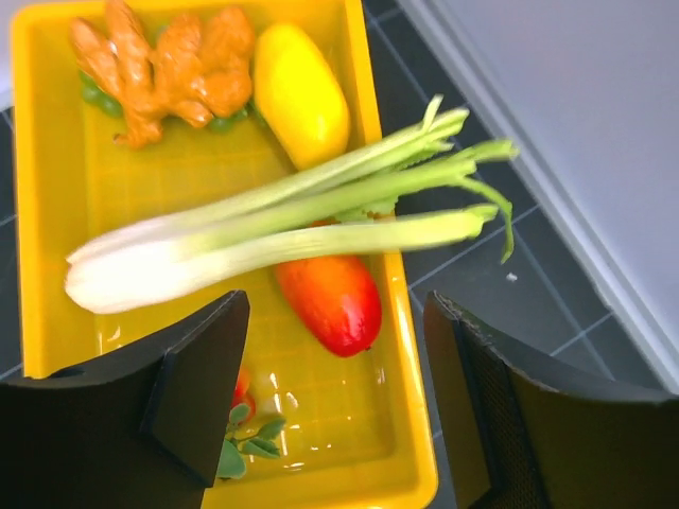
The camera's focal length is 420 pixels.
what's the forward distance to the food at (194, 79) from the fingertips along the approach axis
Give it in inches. 7.8 inches
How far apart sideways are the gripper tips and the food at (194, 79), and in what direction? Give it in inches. Left 4.0 inches
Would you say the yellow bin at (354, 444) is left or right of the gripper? Right
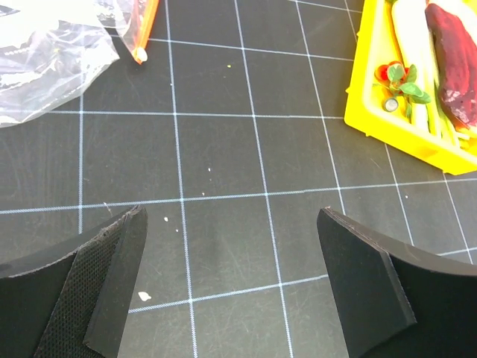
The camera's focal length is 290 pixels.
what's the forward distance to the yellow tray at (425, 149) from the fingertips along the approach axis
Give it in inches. 8.8 inches
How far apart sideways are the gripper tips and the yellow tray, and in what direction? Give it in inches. Right 10.9 inches
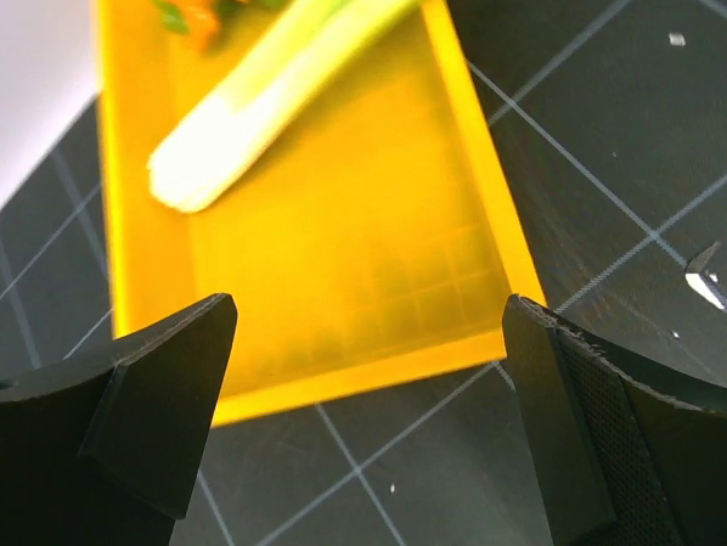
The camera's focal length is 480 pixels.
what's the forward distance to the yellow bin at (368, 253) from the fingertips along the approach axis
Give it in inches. 4.3 inches
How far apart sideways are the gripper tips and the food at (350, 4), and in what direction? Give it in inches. Left 0.4 inches
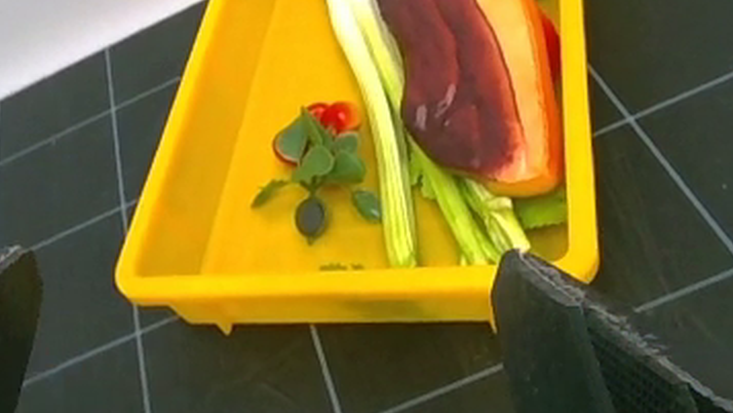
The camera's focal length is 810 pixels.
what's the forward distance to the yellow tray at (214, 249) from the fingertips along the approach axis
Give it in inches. 8.1 inches
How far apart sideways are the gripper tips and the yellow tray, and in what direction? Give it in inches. Left 1.5 inches
